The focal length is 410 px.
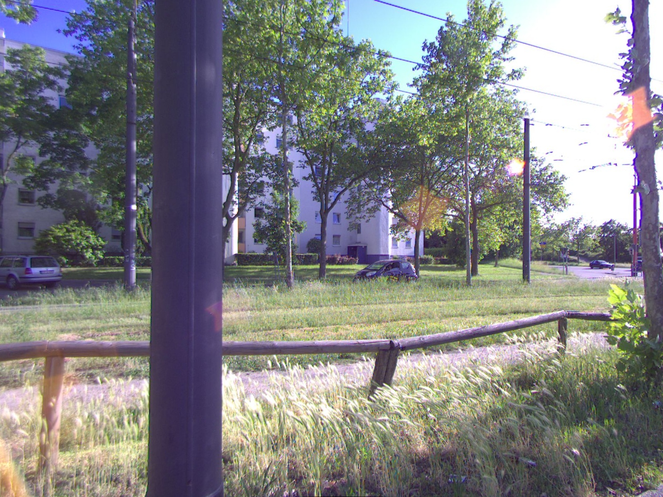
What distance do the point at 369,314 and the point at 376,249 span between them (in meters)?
42.6

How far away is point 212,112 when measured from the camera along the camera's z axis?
6.47ft

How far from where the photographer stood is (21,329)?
6802 millimetres

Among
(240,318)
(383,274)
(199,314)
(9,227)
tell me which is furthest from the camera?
(9,227)

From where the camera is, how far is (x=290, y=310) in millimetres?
10128

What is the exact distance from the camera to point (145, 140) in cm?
183

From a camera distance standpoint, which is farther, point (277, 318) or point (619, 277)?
point (277, 318)

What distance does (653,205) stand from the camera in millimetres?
4188

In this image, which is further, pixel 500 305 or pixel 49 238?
pixel 49 238

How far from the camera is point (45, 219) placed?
3669 cm

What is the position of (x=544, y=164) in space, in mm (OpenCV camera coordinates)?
(16663, -6288, 31200)

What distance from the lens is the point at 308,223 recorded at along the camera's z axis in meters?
50.9

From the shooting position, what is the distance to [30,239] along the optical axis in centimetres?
3609

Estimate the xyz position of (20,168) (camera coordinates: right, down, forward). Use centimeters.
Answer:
(-2216, -549, 3016)

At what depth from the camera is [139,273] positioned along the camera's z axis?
1.87 meters

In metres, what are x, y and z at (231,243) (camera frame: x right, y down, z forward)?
(-10.00, -0.43, 41.29)

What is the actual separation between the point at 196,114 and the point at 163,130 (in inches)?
6.4

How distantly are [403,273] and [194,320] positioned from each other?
11137 millimetres

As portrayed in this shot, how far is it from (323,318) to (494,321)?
11.2ft

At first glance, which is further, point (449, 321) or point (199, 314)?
point (199, 314)

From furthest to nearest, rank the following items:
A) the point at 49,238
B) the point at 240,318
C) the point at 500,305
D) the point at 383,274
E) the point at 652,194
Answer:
the point at 49,238 > the point at 383,274 > the point at 500,305 > the point at 240,318 > the point at 652,194

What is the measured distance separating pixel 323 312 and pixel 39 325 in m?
5.30

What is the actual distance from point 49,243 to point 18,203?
3.86m
